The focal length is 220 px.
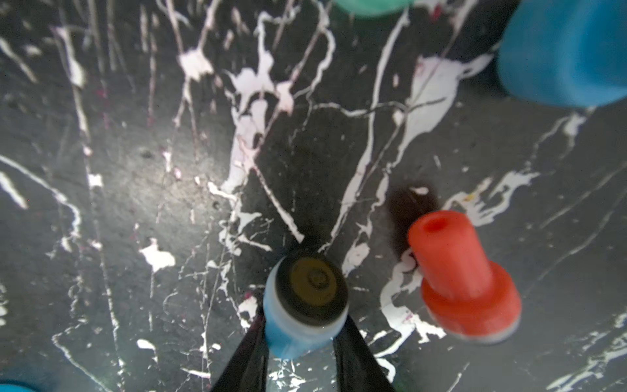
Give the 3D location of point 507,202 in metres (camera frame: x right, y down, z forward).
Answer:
(0.070, 0.001, 0.075)

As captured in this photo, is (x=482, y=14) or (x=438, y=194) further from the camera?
(x=438, y=194)

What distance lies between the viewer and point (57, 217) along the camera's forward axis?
70 millimetres

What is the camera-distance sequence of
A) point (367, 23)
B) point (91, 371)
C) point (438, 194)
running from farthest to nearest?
1. point (91, 371)
2. point (438, 194)
3. point (367, 23)

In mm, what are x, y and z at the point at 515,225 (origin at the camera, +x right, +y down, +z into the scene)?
(77, 9, 80)

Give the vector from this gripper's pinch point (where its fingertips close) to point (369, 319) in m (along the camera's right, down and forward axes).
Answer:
(0.029, 0.001, 0.004)

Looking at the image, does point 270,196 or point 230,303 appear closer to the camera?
point 270,196

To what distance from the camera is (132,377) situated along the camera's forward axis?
0.363 feet

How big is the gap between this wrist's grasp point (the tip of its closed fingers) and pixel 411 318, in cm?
4.9

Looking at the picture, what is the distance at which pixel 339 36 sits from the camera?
5.3 cm

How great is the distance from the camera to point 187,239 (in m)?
0.076

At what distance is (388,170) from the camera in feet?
0.224

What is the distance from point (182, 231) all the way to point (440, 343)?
12.9cm

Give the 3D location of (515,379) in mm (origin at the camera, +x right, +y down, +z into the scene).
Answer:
(125, 100, 129)

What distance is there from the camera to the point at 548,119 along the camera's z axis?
6.4 centimetres

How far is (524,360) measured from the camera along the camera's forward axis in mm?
120

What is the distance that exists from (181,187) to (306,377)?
0.112 metres

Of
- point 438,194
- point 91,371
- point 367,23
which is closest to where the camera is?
point 367,23

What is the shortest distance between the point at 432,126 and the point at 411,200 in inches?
0.88

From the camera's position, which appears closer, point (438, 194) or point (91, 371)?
point (438, 194)

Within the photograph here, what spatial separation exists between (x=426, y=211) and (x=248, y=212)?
0.198ft

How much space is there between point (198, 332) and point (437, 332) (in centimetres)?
11.2

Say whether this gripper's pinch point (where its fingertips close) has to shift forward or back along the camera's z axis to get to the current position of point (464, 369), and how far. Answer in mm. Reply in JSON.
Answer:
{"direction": "forward", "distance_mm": 26}

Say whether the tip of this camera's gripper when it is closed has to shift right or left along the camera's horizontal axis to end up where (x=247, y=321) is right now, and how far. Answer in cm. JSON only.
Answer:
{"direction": "left", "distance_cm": 2.6}

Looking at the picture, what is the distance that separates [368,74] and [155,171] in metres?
0.065

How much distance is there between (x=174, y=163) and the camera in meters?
0.064

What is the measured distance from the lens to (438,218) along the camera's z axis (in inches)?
2.66
